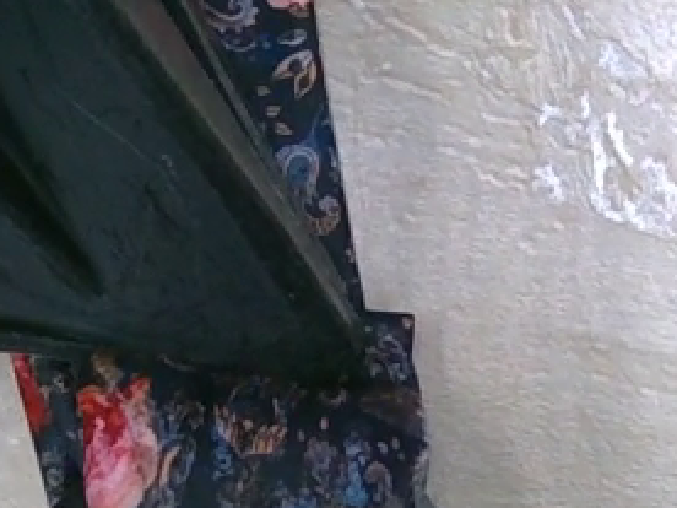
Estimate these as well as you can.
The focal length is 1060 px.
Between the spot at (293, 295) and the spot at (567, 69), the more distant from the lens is the spot at (567, 69).
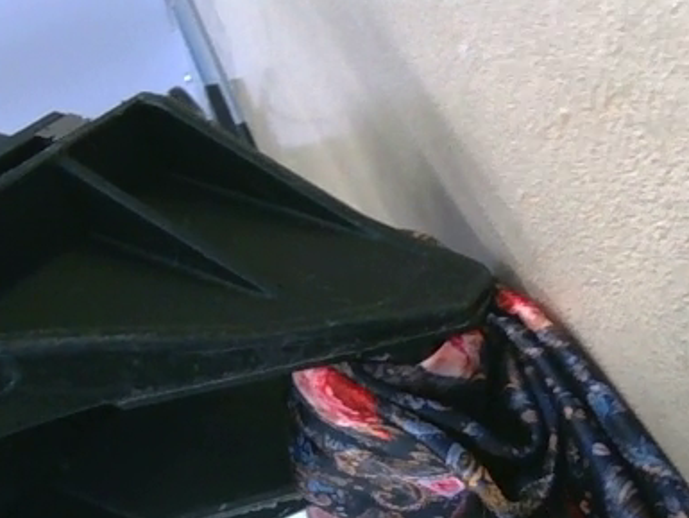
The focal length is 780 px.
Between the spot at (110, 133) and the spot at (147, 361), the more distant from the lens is the spot at (110, 133).
